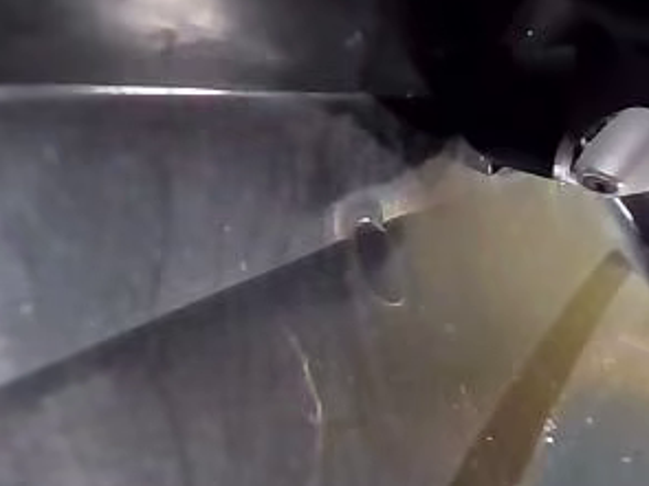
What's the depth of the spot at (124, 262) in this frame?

Around 80 mm.

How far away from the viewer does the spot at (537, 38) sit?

98 mm from the camera.

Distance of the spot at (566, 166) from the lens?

It's roughly 115 mm from the lens.

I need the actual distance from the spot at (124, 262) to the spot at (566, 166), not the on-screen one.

They're about 76 mm apart.

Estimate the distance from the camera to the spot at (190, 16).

Roughly 77 mm.

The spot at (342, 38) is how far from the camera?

Depth: 93 mm.

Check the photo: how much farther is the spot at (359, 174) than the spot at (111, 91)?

My estimate is 30 mm.

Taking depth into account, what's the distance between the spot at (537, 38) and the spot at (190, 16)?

Around 53 mm.

